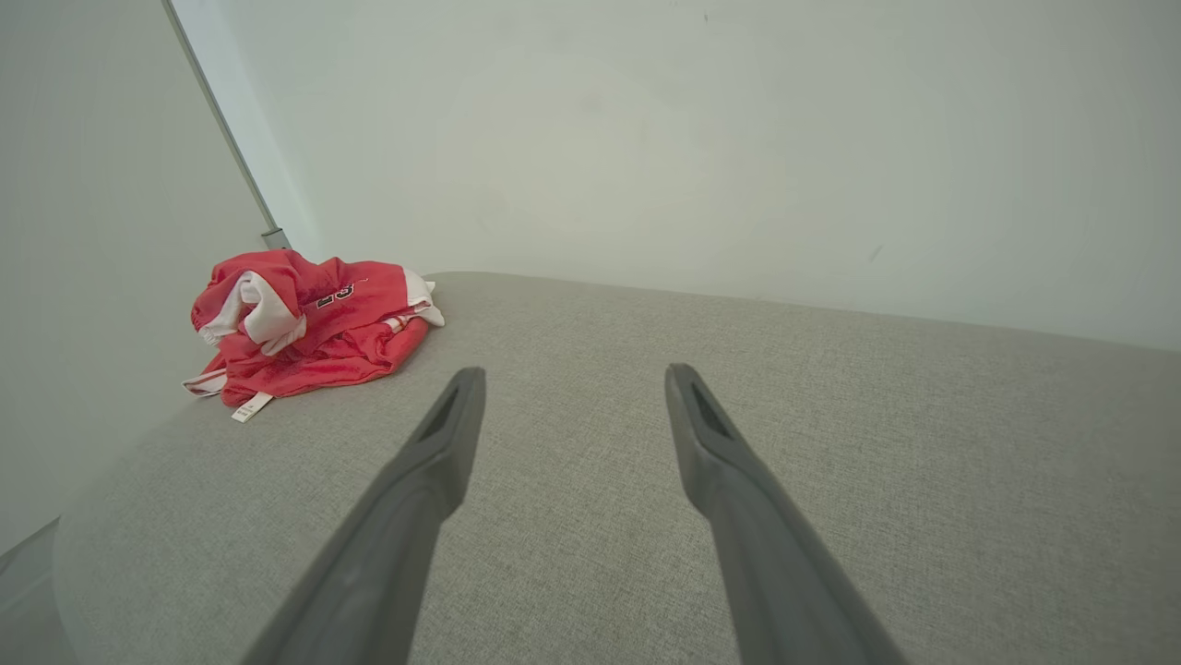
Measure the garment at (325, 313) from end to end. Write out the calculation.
Physical size ~ 22.9 cm
Opposite edges: (202, 337), (430, 294)
Size in pixels = sqrt((430 - 202)**2 + (337 - 294)**2) = 232 px
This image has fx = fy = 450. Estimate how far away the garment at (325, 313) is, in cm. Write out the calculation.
Depth = focal length * physical size / size in pixels = 450 * 22.9 / 232 = 44.4 cm
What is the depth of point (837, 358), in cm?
31.8
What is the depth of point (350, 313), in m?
0.441
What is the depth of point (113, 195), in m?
0.747
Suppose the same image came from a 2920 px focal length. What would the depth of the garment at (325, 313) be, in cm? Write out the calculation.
Depth = focal length * physical size / size in pixels = 2920 * 22.9 / 232 = 288.2 cm
